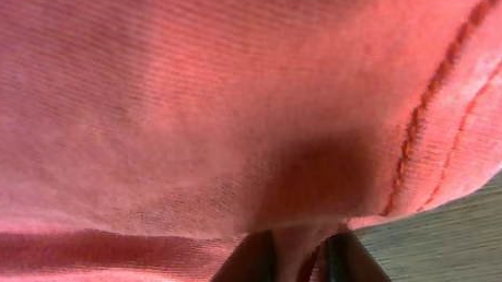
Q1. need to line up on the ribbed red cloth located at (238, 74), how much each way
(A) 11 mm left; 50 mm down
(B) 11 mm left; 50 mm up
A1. B

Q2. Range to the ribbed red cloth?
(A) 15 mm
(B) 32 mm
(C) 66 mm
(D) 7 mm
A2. C

